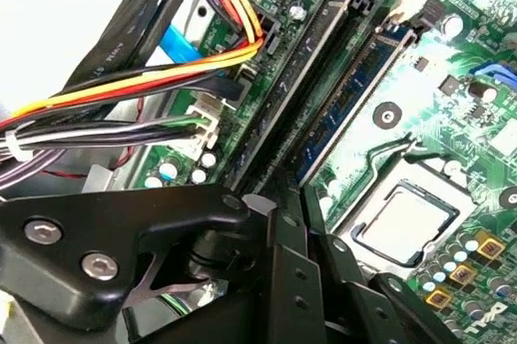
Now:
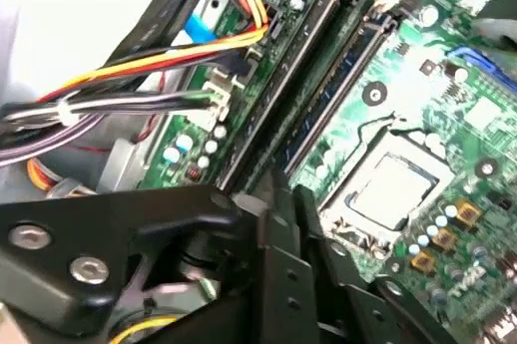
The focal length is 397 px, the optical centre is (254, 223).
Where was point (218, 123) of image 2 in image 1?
[205, 150]
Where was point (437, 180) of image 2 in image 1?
[457, 212]
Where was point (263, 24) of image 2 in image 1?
[258, 38]
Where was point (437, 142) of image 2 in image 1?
[458, 169]
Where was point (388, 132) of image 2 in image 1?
[402, 158]
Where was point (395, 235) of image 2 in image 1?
[407, 271]
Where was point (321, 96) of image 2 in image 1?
[325, 118]
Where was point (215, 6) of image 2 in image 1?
[201, 14]
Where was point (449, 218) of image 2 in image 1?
[469, 252]
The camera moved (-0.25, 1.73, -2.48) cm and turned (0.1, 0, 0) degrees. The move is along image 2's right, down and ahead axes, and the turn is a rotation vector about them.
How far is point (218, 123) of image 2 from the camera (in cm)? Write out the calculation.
Match in image 1: (205, 150)
Lens distortion: small
Without the rotation = (205, 150) rotated by (-0.1, 0, 0) degrees = (205, 151)
Parallax in y = 151 − 123 = 28 px
Pixels from centre = 151 − 223 = -72 px
Depth = (focal length × move down − pixels from centre × move ahead) / parallax = (397 × 1.73 − (-72) × (-2.48)) / 28 = (686.81 − 178.56) / 28 = 508.25 / 28 = 18.2 cm
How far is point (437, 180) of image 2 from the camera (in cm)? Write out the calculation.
Match in image 1: (457, 212)
Lens distortion: small
Without the rotation = (457, 212) rotated by (-0.1, 0, 0) degrees = (457, 213)
Parallax in y = 213 − 180 = 33 px
Pixels from centre = 213 − 223 = -10 px
Depth = (focal length × move down − pixels from centre × move ahead) / parallax = (397 × 1.73 − (-10) × (-2.48)) / 33 = (686.81 − 24.8) / 33 = 662.01 / 33 = 20.1 cm
